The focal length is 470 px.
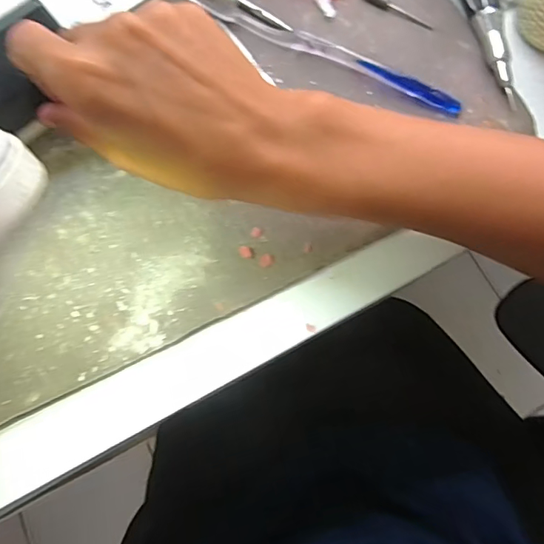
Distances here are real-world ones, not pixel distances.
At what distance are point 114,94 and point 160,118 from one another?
0.79 inches

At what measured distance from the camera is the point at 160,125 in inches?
7.53

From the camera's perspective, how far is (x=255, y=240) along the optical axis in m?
0.265

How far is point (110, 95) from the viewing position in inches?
7.18

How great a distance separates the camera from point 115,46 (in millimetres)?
179

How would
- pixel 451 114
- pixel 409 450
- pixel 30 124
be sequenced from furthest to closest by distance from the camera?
pixel 409 450, pixel 451 114, pixel 30 124

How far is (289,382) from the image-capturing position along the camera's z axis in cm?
46.7

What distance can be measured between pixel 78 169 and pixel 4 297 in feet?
0.257

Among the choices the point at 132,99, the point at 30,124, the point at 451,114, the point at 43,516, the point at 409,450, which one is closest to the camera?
the point at 132,99

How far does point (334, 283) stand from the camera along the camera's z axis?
0.267 m

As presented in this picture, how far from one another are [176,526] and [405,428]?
221 millimetres

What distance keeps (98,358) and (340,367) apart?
27.0 centimetres

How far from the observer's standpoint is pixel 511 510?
49.3cm

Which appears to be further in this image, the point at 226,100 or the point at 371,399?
the point at 371,399

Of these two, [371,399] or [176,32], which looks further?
[371,399]

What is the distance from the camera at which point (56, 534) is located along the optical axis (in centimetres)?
96.6

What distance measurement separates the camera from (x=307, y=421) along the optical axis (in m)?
0.457

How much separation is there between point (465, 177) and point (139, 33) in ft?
0.497

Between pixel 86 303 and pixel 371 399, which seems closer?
pixel 86 303

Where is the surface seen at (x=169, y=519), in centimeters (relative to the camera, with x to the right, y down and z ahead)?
(-9.1, 21.7, 45.7)

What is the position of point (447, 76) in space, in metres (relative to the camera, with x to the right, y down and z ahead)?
(0.115, -0.128, 0.295)

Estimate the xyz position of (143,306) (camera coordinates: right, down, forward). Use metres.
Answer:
(-0.068, 0.017, 0.256)

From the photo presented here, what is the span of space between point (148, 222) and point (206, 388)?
95mm
